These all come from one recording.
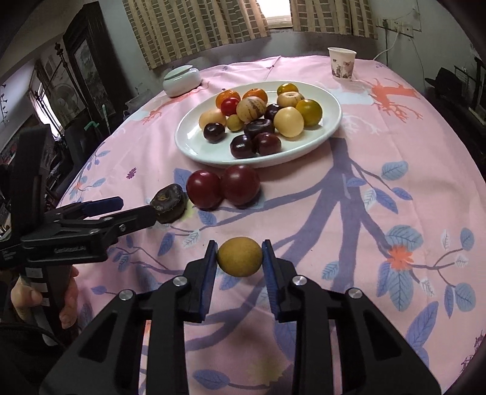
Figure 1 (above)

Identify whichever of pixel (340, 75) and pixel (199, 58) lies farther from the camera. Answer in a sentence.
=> The more distant is pixel (199, 58).
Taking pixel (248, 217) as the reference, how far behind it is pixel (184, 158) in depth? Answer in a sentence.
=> That's about 3.8 inches.
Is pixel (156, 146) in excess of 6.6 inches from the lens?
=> Yes.
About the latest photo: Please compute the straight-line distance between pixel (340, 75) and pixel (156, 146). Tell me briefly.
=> Estimated: 18.0 inches.
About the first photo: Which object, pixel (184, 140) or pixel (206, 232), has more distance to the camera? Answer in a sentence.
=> Pixel (184, 140) sits farther back.
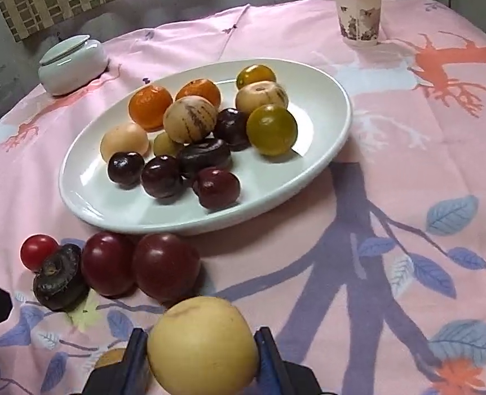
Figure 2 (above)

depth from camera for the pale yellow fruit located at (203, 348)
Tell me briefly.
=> 3.9 inches or so.
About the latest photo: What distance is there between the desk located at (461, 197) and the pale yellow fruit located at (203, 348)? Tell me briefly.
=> 7.9 inches or so.
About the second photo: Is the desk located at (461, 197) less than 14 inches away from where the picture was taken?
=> Yes.
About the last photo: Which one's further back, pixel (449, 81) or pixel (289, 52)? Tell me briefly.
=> Pixel (289, 52), by depth.
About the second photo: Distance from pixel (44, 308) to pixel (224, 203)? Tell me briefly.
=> 5.9 inches
